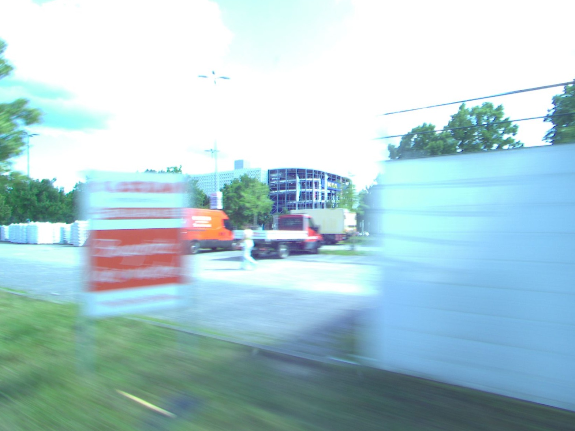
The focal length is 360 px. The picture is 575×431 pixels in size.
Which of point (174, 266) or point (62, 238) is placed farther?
point (62, 238)

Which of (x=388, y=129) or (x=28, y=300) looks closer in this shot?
(x=388, y=129)

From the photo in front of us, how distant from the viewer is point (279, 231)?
20.7 meters

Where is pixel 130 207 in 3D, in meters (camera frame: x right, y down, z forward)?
(-1.36, -0.07, 3.21)

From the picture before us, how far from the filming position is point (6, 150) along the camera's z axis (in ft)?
24.2

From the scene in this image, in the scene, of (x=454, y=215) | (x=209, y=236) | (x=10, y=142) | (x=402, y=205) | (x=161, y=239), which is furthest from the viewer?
(x=209, y=236)

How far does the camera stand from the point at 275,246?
1825 centimetres

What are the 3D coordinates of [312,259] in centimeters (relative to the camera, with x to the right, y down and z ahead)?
(123, 206, 1717)

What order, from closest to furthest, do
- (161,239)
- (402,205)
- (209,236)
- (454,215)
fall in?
(454,215), (402,205), (161,239), (209,236)

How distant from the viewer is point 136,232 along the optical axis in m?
3.25

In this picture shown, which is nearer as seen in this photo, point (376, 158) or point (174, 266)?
point (376, 158)

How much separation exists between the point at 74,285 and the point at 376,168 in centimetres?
838

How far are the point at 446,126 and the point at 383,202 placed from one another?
78 cm

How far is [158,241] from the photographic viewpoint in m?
3.34

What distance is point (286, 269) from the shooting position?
13.5 m

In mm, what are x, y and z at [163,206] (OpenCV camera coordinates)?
(-1125, -76, 3347)

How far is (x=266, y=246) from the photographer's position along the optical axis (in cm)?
1762

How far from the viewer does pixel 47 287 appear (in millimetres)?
8509

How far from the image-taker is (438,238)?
284cm

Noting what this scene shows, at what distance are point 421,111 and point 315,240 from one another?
17871mm

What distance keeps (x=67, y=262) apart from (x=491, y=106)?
17.0m

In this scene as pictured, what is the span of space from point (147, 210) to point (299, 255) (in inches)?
672

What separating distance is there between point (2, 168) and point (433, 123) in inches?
316
